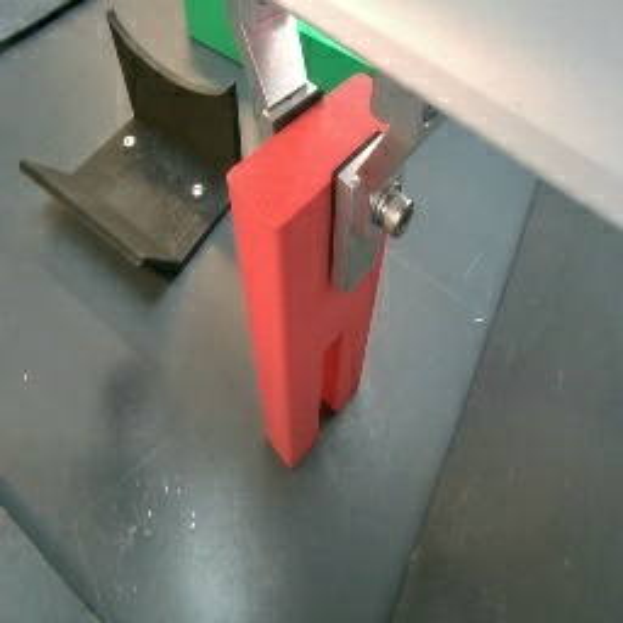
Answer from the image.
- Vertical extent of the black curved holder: 6.1 centimetres
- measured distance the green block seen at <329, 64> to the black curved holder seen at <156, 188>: 17.1 centimetres
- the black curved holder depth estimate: 30.6 centimetres
